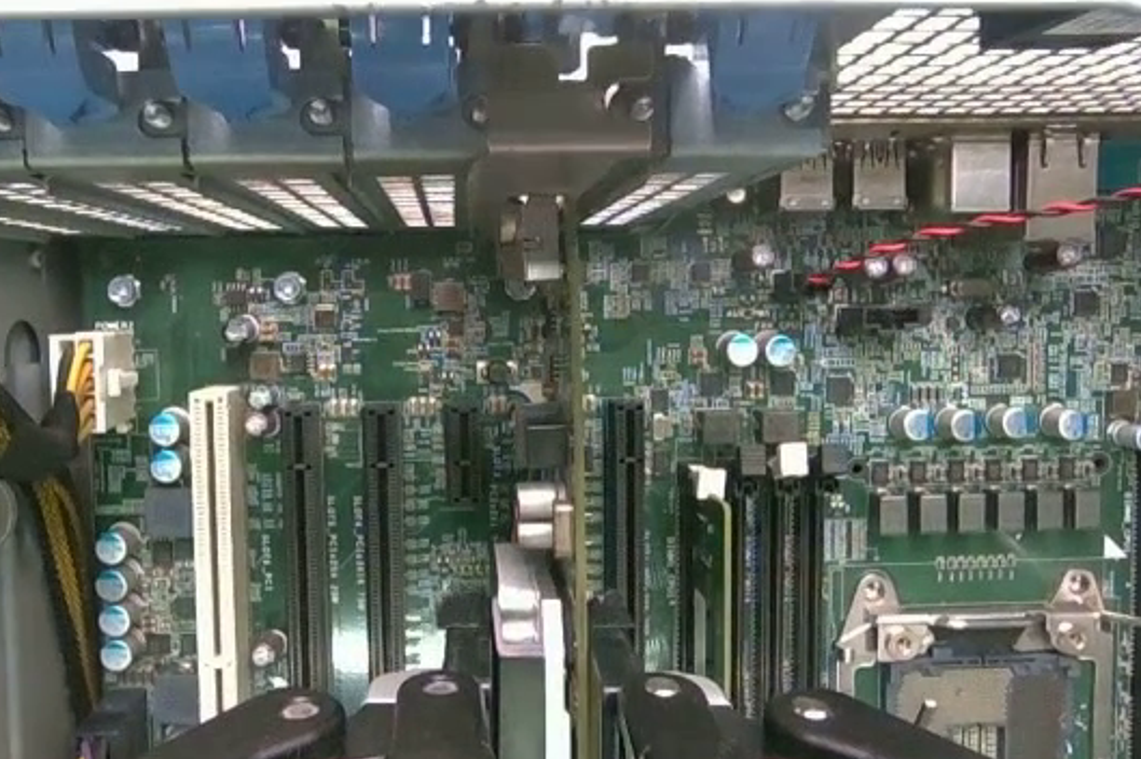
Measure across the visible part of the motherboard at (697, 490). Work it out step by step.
Real size ≈ 27.4 cm
Edge pixels: (93, 467), (1132, 507)
Apparent size = sqrt((1132 - 93)^2 + (507 - 467)^2) = 1040 px
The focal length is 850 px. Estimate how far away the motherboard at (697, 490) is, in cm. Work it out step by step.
Depth = focal length * real size / apparent size = 850 * 27.4 / 1040 = 22.4 cm
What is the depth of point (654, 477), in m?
0.220
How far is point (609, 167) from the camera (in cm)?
11.9
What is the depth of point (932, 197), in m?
0.200
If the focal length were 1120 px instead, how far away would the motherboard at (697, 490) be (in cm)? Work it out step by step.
Depth = focal length * real size / apparent size = 1120 * 27.4 / 1040 = 29.5 cm
